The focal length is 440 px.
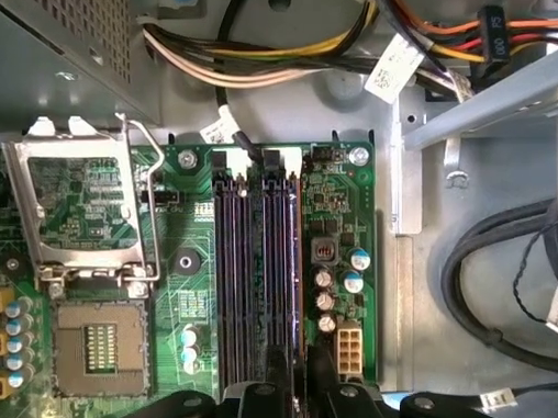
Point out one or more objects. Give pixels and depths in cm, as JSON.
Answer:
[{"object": "open processor socket", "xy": [98, 341], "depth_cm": 18.1}, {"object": "green motherboard", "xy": [339, 193], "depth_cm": 18.4}]

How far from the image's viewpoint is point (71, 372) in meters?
0.180

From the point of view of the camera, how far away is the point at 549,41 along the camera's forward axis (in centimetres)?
17.1

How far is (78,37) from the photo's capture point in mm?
111

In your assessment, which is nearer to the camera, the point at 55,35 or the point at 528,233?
the point at 55,35

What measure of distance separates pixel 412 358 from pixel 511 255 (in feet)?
0.216

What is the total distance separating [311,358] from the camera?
0.471ft

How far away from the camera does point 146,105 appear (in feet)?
0.556

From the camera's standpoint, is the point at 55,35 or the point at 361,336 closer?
the point at 55,35

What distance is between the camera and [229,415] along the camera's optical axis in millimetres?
102

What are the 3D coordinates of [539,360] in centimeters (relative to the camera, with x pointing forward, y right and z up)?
(18.2, 11.0, -6.4)

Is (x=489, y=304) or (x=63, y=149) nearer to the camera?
(x=63, y=149)

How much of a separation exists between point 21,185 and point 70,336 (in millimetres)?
66

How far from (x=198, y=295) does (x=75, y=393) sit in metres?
0.068

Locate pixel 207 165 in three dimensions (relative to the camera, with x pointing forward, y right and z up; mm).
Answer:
(183, -30, 18)

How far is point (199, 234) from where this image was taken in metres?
0.182

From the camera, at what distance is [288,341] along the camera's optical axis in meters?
0.169

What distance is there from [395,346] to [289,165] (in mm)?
98
